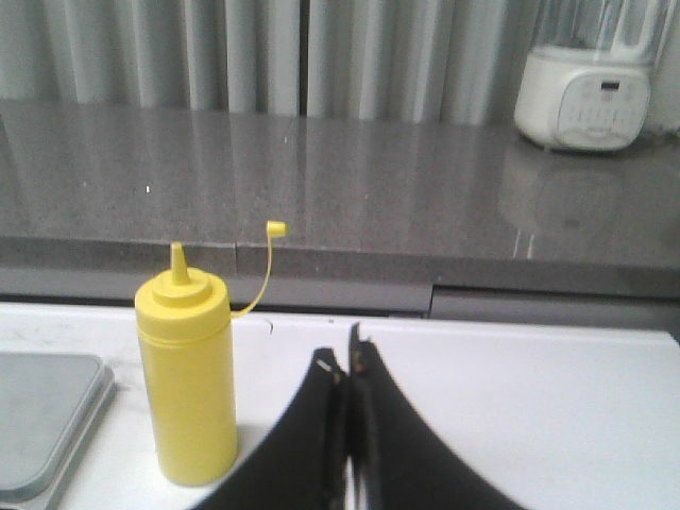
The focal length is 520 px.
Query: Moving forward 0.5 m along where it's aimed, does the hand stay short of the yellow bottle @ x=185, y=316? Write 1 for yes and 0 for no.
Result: 0
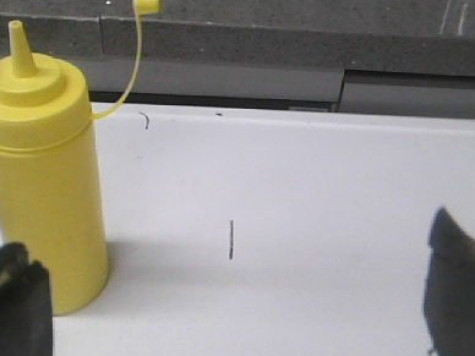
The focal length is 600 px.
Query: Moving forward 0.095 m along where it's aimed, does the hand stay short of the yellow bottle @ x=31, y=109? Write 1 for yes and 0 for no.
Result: 1
